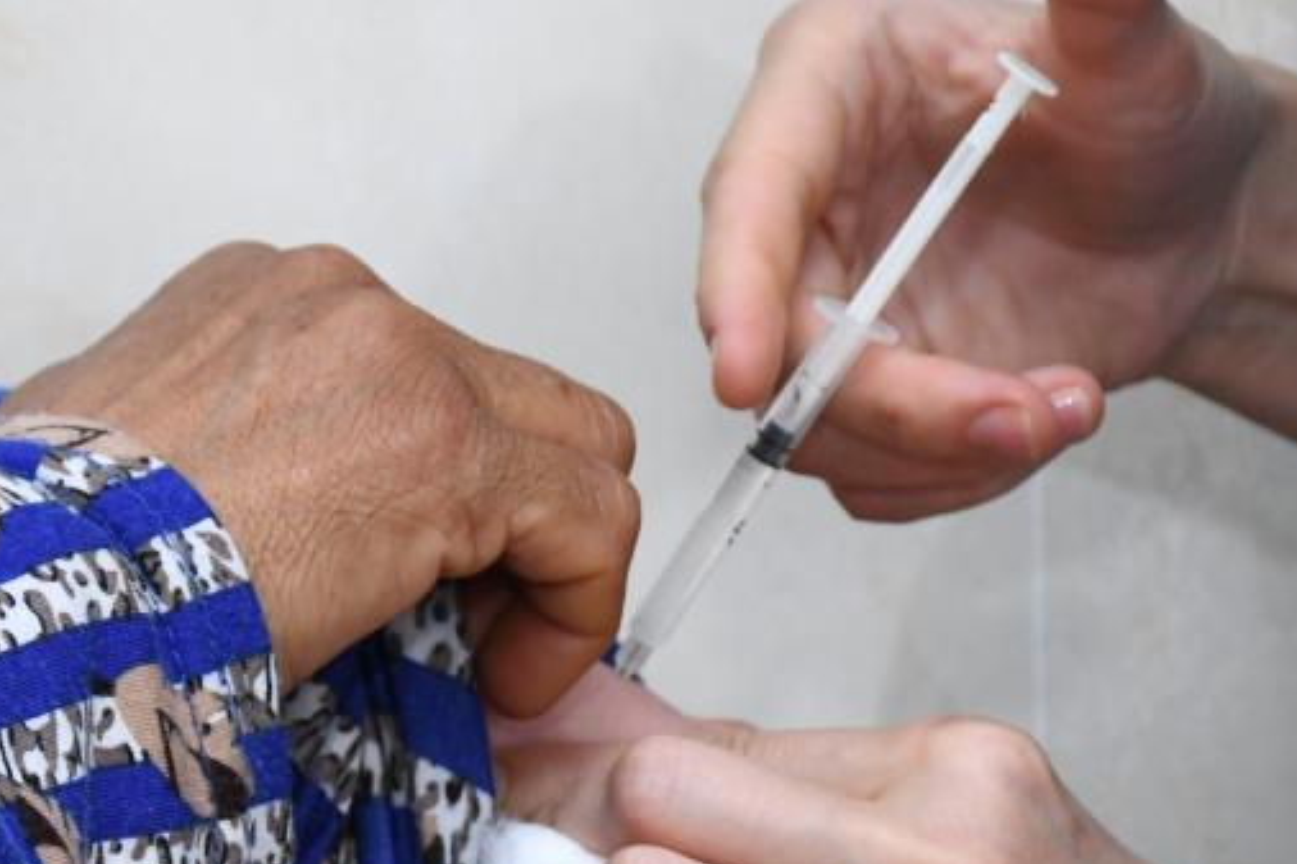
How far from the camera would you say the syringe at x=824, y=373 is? 636 millimetres
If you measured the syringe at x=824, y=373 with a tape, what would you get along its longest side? 108 millimetres
